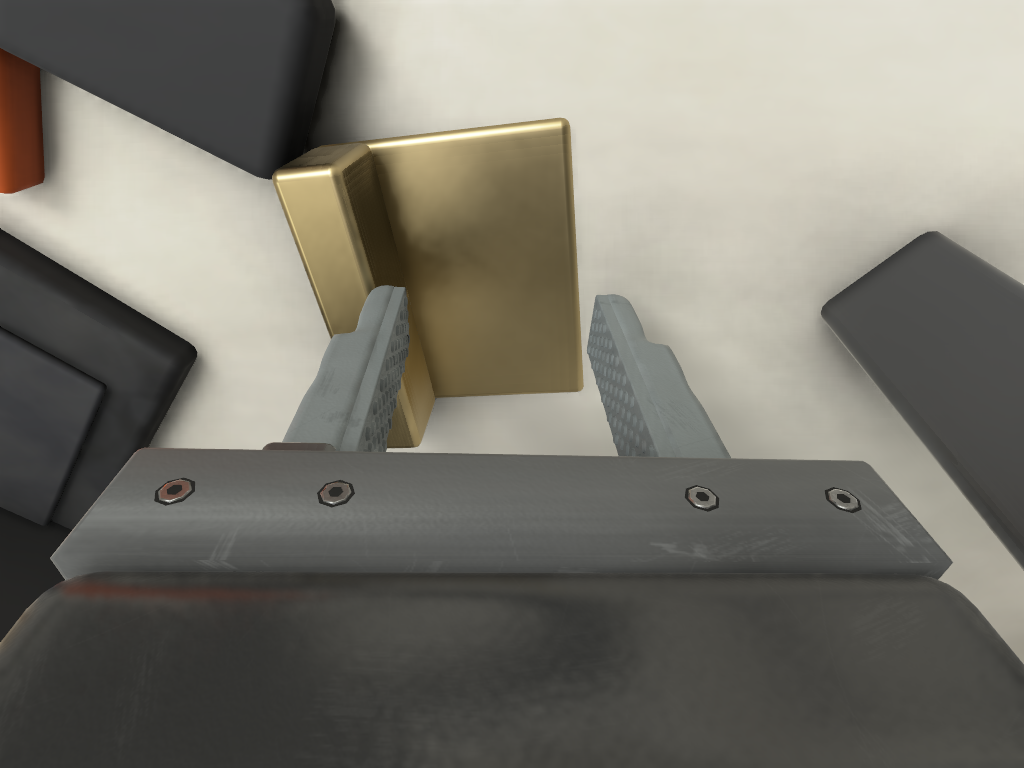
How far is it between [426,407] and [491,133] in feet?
0.323

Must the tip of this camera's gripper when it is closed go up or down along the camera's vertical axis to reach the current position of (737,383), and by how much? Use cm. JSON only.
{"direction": "down", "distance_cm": 2.0}

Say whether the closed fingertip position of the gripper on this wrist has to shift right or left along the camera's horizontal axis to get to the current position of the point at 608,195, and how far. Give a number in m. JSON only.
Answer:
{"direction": "right", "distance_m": 0.034}

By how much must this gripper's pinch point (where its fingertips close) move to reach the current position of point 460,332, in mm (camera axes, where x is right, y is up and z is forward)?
(-16, -1, 34)

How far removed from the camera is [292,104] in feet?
0.453

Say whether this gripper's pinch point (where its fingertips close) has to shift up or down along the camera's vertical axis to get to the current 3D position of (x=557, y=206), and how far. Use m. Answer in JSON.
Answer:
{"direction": "up", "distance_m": 0.036}

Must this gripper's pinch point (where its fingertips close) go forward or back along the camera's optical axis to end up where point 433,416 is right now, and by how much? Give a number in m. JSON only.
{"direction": "forward", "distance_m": 0.062}

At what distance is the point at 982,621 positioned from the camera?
0.060 m

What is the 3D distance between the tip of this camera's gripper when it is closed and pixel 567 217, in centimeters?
4.0

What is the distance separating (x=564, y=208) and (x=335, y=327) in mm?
81

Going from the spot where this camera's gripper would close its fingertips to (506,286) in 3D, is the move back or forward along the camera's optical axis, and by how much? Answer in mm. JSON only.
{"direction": "forward", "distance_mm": 21}

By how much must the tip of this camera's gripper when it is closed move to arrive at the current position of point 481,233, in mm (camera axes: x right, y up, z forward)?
(-6, 30, 10)

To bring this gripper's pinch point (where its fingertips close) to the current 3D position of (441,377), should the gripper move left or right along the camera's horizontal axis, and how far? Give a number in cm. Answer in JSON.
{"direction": "left", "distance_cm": 2.5}

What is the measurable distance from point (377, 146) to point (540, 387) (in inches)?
4.02

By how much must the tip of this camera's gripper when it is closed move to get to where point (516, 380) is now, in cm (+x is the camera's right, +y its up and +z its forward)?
(0.5, -1.9, 4.4)

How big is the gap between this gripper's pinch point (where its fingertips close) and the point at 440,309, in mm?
37

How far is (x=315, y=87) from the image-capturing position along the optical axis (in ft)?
0.476

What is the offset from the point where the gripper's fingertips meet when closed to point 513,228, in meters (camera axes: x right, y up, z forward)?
(0.004, 0.031, 0.009)

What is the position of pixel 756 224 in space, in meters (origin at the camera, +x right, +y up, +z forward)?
(0.077, 0.050, 0.165)

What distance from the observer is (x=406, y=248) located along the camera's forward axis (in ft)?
0.586
